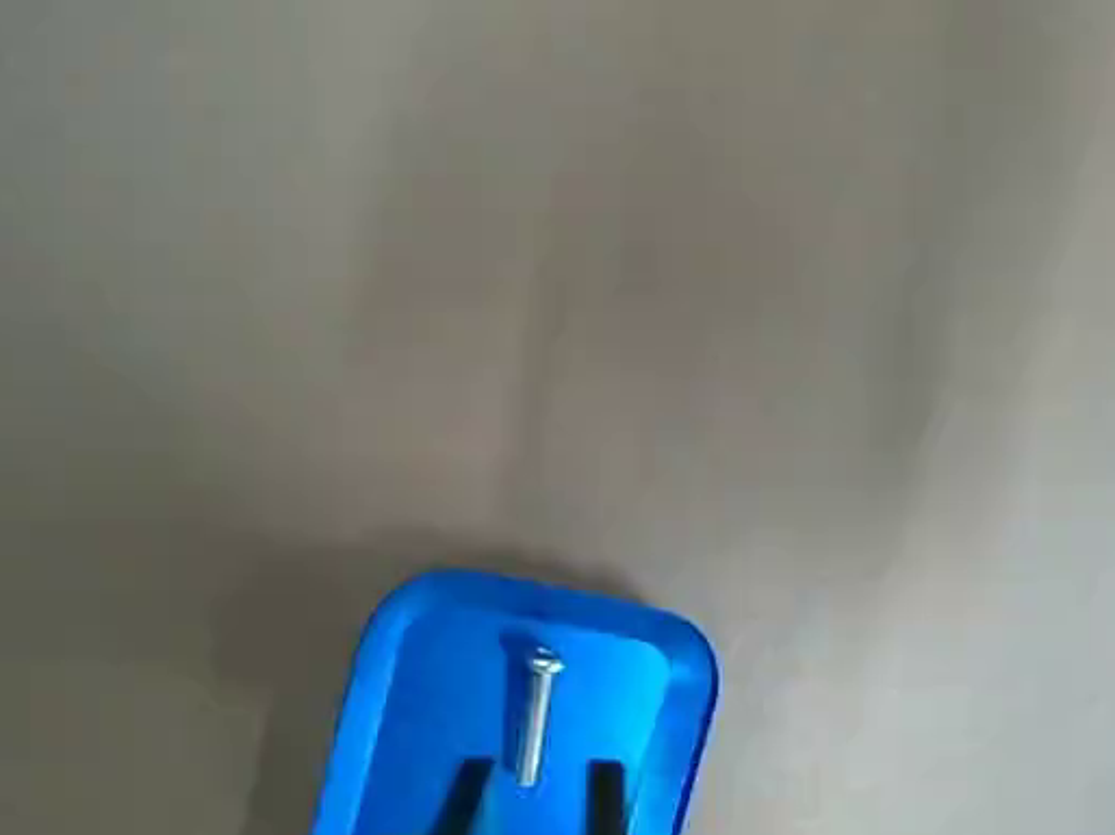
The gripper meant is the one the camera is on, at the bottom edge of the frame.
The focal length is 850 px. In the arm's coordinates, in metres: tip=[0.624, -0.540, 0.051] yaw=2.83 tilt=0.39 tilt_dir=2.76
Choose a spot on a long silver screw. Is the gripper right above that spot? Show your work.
Long silver screw: pixel (532, 710)
Where the gripper would land: (498, 741)
Error right in the picture ≈ 0.007 m
Error up in the picture ≈ 0.007 m
Picture right, in the arm's axes = (cos(yaw), sin(yaw)) = (cos(2.83), sin(2.83)) = (-0.952, 0.307)
Picture up, in the arm's axes = (-sin(yaw), cos(yaw)) = (-0.307, -0.952)
Move = error right * picture right + error up * picture up = 0.007 * (-0.952, 0.307) + 0.007 * (-0.307, -0.952) = (-0.009, -0.005) m
Goal = tip + move = (0.624, -0.540) + (-0.009, -0.005) = (0.615, -0.545) m
Length of the move = sqrt((-0.009)^2 + (-0.005)^2) = 0.010 m
Lined up (within 0.02 m)? 0.010 < 0.02, so yes
